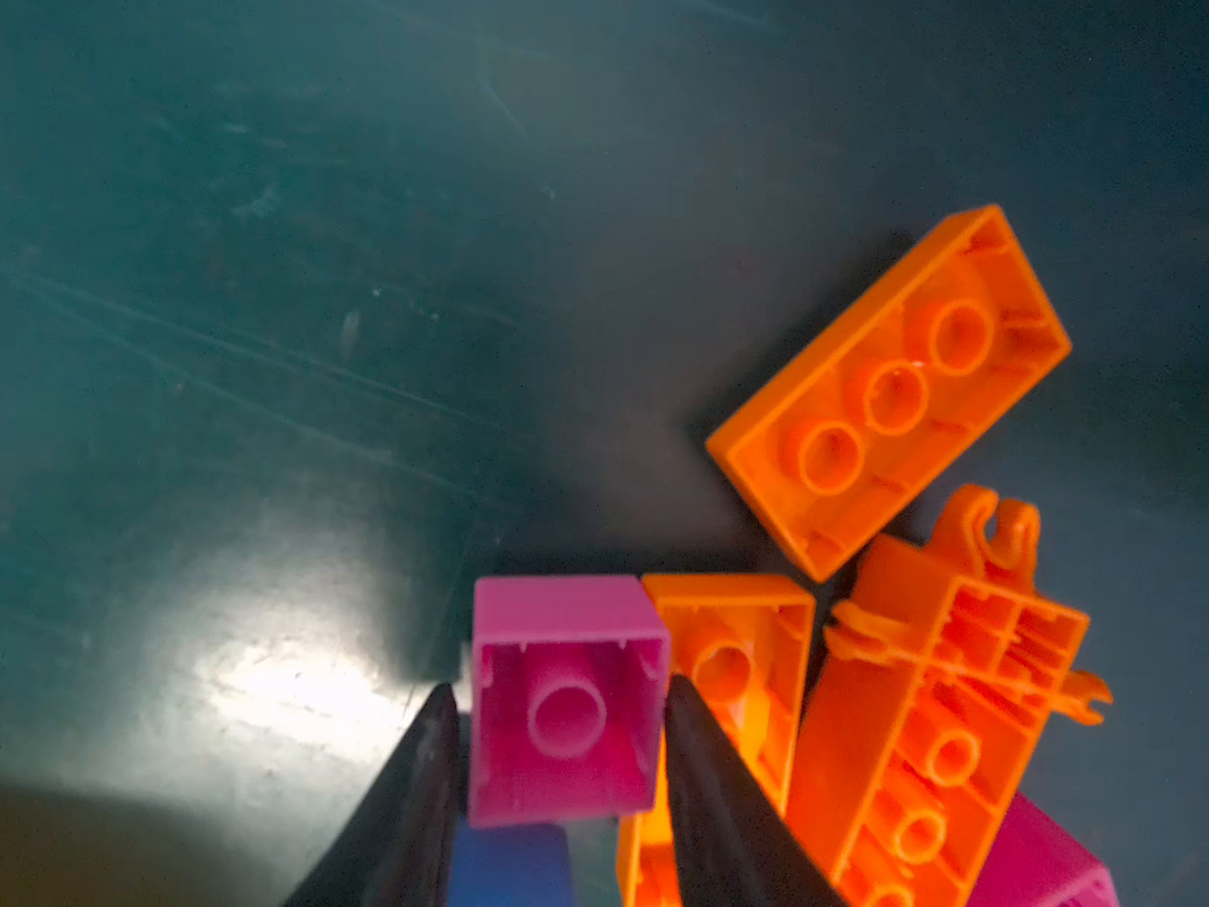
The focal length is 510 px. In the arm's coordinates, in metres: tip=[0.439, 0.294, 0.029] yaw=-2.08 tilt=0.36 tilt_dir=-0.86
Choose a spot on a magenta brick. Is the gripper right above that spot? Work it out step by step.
Magenta brick: pixel (570, 637)
Going straight down, the gripper lands at: (545, 710)
Error right in the image ≈ 0.003 m
Error up in the image ≈ 0.019 m
Image right, in the arm's axes = (cos(yaw), sin(yaw)) = (cos(-2.08), sin(-2.08)) = (-0.487, -0.873)
Image up, in the arm's axes = (-sin(yaw), cos(yaw)) = (0.873, -0.487)
Move = error right · image right + error up · image up = 0.003 · (-0.487, -0.873) + 0.019 · (0.873, -0.487) = (0.015, -0.012) m
New position = tip + move = (0.439, 0.294) + (0.015, -0.012) = (0.454, 0.282) m
Length of the move = √(0.015² + (-0.012)²) = 0.019 m
Lined up (within 0.02 m)? 0.019 < 0.02, so yes
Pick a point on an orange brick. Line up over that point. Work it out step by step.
Orange brick: pixel (842, 439)
Going straight down, the gripper lands at: (545, 710)
Error right in the image ≈ 0.056 m
Error up in the image ≈ 0.046 m
Image right, in the arm's axes = (cos(yaw), sin(yaw)) = (cos(-2.08), sin(-2.08)) = (-0.487, -0.873)
Image up, in the arm's axes = (-sin(yaw), cos(yaw)) = (0.873, -0.487)
Move = error right · image right + error up · image up = 0.056 · (-0.487, -0.873) + 0.046 · (0.873, -0.487) = (0.013, -0.071) m
New position = tip + move = (0.439, 0.294) + (0.013, -0.071) = (0.452, 0.223) m
Length of the move = √(0.013² + (-0.071)²) = 0.072 m
Lined up before moving (within 0.02 m)? 0.072 ≥ 0.02, so no
